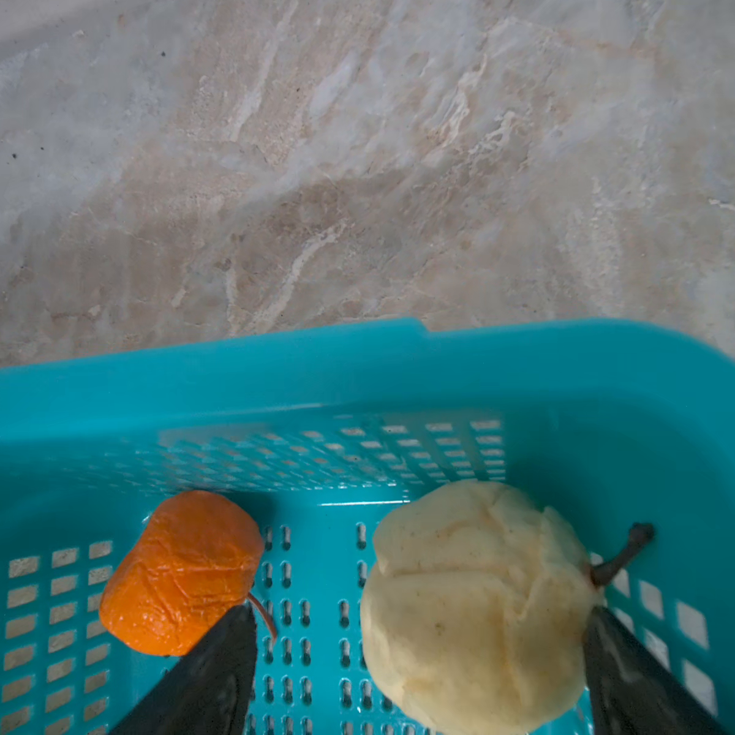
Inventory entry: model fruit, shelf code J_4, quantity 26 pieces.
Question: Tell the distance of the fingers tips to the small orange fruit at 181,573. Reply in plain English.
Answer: Roughly 9.9 cm.

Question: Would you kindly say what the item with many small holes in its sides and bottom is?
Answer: It is a plastic basket.

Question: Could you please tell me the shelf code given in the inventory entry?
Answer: J_4

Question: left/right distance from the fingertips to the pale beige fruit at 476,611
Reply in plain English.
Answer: Approximately 1.5 cm right.

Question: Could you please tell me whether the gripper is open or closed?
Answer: The gripper is open, with its two dark fingers spread apart.

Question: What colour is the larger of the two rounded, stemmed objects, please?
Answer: Pale cream or beige

